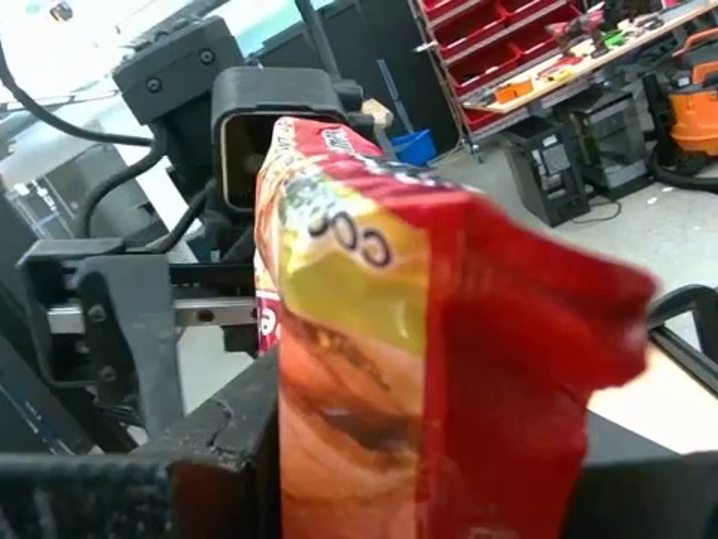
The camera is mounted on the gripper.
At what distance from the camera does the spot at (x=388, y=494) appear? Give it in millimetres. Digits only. 62
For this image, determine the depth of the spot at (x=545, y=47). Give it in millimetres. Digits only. 3935
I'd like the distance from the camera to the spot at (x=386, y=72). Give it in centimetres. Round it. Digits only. 431
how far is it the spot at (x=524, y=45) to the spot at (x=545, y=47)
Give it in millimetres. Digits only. 188
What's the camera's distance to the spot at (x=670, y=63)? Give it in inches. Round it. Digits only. 103
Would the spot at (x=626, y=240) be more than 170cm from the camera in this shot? Yes.
